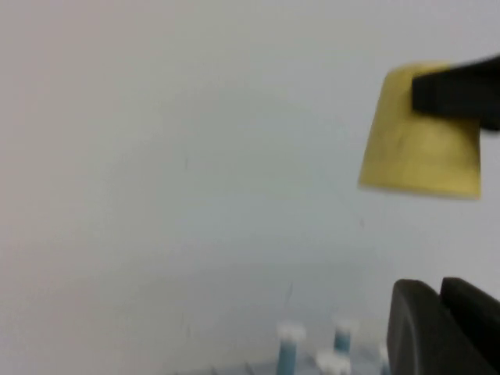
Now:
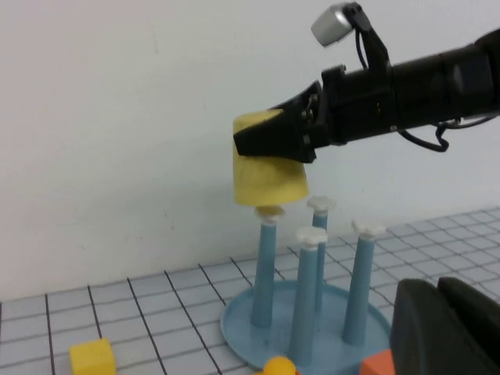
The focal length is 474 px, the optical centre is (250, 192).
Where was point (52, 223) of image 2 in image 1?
[63, 322]
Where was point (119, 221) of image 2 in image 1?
[130, 322]
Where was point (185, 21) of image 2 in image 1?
[212, 131]
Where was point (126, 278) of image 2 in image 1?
out of view
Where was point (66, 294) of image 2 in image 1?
out of view
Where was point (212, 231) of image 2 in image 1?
[224, 335]
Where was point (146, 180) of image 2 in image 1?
[161, 281]
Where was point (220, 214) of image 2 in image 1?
[234, 318]
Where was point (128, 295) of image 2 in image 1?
out of view
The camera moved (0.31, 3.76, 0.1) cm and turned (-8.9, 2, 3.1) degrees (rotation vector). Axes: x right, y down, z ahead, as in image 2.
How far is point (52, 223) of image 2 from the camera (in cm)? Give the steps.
Match in image 1: (63, 322)
Lens distortion: small
Corrected for the turn = (63, 322) rotated by (8.9, -2, -3.1) degrees = (55, 257)
Parallax in y = 257 − 223 = 34 px
Pixels from centre = 257 − 192 = 65 px
Depth = (focal length × move down − pixels from centre × move ahead) ÷ parallax = (474 × 3.76 − 65 × 0.1) ÷ 34 = (1782.24 − 6.5) ÷ 34 = 1775.74 ÷ 34 = 52.2 cm
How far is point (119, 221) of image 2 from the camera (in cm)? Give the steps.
Match in image 1: (130, 322)
Lens distortion: small
Corrected for the turn = (130, 322) rotated by (8.9, -2, -3.1) degrees = (121, 253)
Parallax in y = 253 − 221 = 32 px
Pixels from centre = 253 − 192 = 61 px
Depth = (focal length × move down − pixels from centre × move ahead) ÷ parallax = (474 × 3.76 − 61 × 0.1) ÷ 32 = (1782.24 − 6.1) ÷ 32 = 1776.14 ÷ 32 = 55.5 cm
